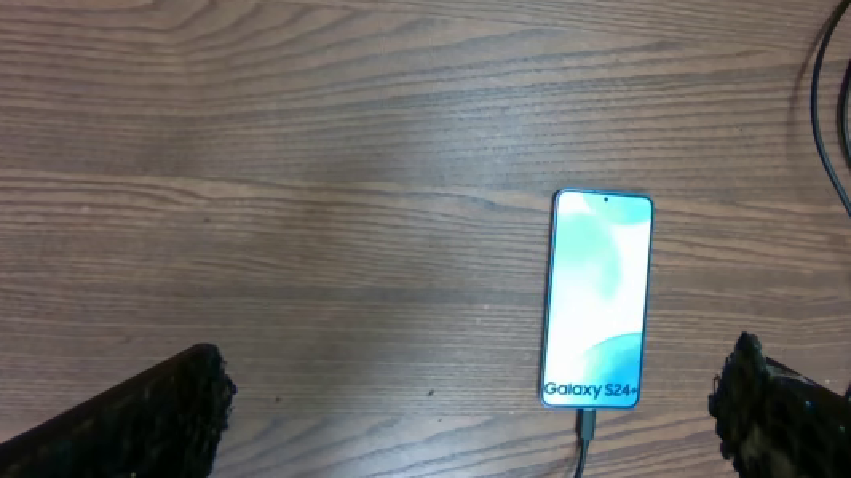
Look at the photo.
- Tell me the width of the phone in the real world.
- 0.075 metres
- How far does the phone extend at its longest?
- 0.156 metres
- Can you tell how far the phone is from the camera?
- 0.378 metres
